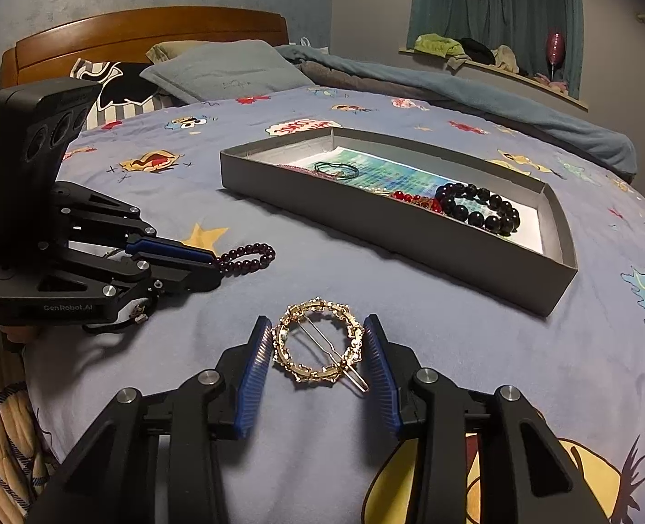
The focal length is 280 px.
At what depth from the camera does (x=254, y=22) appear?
1.21m

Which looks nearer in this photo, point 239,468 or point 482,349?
point 239,468

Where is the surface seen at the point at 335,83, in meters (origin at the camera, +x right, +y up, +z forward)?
(0.065, 0.829, 1.123)

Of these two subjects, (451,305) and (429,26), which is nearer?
(451,305)

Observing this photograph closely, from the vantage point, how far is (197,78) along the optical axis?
0.73 meters

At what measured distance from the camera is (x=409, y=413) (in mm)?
67

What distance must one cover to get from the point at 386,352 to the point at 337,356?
1.18 inches

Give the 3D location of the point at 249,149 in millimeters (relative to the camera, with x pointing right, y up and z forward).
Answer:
(-76, 117, 270)

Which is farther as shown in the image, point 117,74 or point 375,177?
point 117,74

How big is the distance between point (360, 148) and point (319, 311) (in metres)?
0.28

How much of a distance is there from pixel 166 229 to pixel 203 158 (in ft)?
0.63

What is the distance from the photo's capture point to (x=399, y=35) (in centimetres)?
168.4

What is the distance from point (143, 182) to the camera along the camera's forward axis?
0.27m

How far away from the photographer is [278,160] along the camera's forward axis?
12.06 inches

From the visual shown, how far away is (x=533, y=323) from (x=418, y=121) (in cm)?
66.6

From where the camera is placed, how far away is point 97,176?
28.2 cm

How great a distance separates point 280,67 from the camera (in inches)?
41.13

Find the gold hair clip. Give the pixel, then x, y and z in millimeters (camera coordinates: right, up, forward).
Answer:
(317, 347), at (-2, -38, 121)
